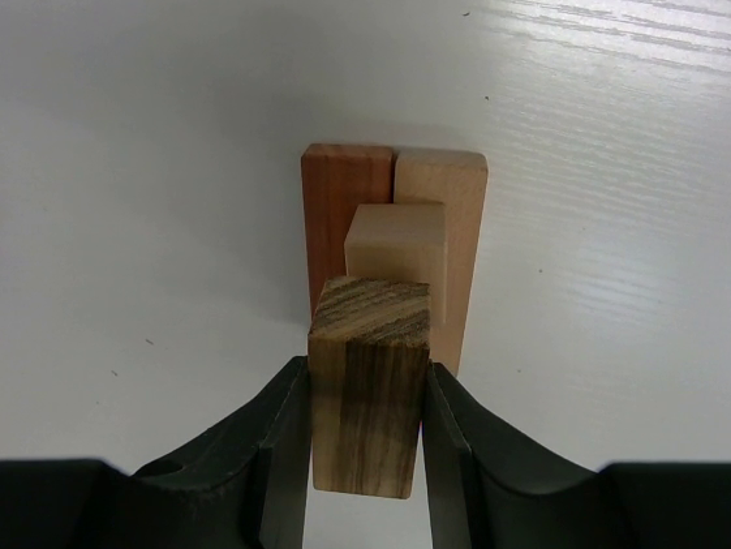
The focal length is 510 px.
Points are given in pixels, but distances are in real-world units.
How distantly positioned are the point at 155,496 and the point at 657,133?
0.575 feet

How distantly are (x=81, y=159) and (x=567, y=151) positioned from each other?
176 millimetres

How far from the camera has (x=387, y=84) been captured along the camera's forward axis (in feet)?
0.546

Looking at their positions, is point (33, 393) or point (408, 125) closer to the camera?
point (408, 125)

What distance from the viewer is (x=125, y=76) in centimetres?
17.7

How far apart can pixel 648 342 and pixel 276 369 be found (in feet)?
0.524

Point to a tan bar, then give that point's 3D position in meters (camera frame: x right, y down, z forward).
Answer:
(468, 262), at (0.037, -0.004, 0.185)

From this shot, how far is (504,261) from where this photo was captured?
19.3 cm

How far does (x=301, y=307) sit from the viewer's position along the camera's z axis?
0.217 m

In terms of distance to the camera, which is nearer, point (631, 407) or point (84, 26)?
point (84, 26)

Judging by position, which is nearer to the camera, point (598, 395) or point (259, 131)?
point (259, 131)

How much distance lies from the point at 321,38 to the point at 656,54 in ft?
0.332

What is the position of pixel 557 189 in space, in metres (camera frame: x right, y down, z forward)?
(0.066, -0.029, 0.176)

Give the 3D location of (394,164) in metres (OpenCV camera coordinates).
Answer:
(0.010, -0.036, 0.171)

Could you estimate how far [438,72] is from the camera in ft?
0.534

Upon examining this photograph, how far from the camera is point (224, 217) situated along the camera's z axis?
7.86 inches

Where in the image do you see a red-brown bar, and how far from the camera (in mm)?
(332, 223), 180 mm

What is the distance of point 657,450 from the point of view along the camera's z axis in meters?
0.231

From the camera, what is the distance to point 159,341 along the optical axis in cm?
23.8
